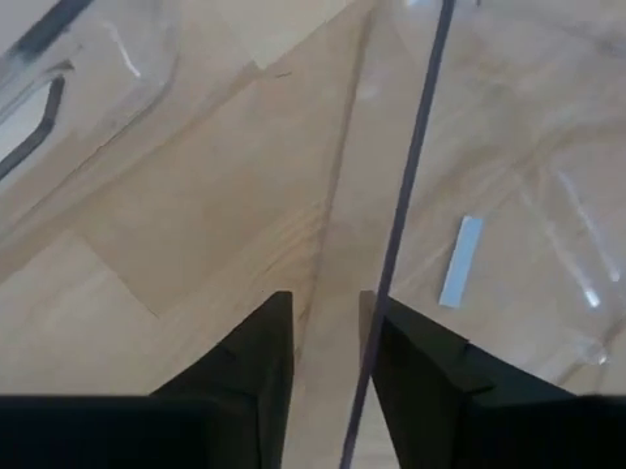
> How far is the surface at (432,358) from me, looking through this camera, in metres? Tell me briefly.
In camera coordinates, the surface at (432,358) has a depth of 0.068 m.
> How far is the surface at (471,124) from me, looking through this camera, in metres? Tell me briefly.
In camera coordinates, the surface at (471,124) has a depth of 0.186 m.
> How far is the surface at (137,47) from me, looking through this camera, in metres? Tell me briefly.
In camera coordinates, the surface at (137,47) has a depth of 0.152 m.
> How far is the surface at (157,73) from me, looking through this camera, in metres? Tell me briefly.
In camera coordinates, the surface at (157,73) has a depth of 0.154 m.
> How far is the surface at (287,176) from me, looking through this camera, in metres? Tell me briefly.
In camera coordinates, the surface at (287,176) has a depth of 0.170 m.
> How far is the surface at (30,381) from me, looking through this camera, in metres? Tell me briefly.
In camera coordinates, the surface at (30,381) has a depth of 0.156 m.
